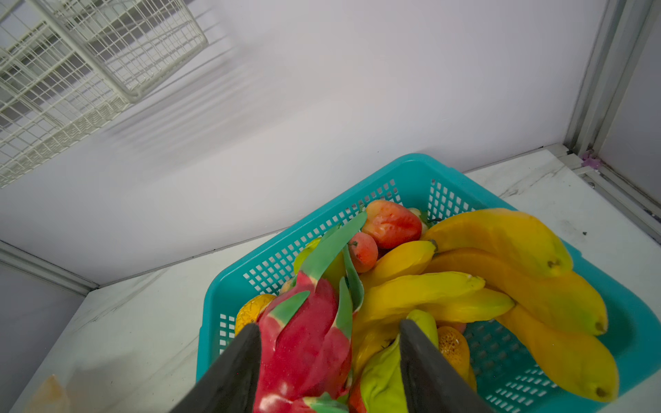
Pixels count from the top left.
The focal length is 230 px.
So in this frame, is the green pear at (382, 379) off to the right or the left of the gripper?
right
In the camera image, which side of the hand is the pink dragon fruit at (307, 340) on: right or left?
left
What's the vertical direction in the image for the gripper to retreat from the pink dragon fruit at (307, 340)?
up
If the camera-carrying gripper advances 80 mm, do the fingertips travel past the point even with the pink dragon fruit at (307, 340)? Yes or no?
yes
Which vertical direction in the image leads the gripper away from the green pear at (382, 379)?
up
